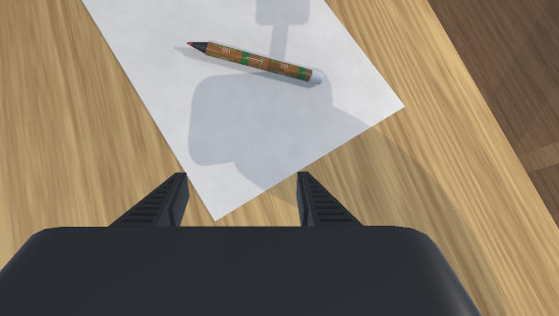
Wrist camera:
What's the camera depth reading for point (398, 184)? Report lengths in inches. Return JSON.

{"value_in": 14}

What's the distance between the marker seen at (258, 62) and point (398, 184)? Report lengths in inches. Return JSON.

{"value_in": 7}

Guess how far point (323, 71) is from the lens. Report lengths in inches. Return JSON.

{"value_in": 14}

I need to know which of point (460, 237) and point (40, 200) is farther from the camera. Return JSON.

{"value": "point (460, 237)"}

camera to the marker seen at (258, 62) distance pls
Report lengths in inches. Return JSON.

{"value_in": 13}

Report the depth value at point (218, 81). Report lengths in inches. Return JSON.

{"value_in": 13}

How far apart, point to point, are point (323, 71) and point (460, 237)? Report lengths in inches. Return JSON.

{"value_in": 9}

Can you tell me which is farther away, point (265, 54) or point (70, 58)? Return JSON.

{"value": "point (265, 54)"}

